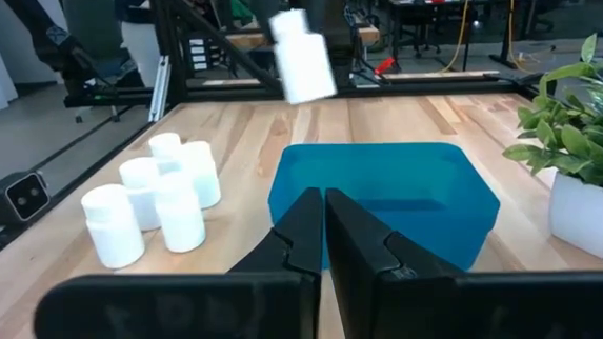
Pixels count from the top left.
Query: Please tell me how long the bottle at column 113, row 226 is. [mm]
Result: 78 millimetres
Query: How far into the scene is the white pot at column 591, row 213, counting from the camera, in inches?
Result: 11.2 inches
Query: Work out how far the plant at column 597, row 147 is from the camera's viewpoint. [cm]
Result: 25.3 centimetres
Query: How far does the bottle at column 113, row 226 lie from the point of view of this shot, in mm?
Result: 306 millimetres
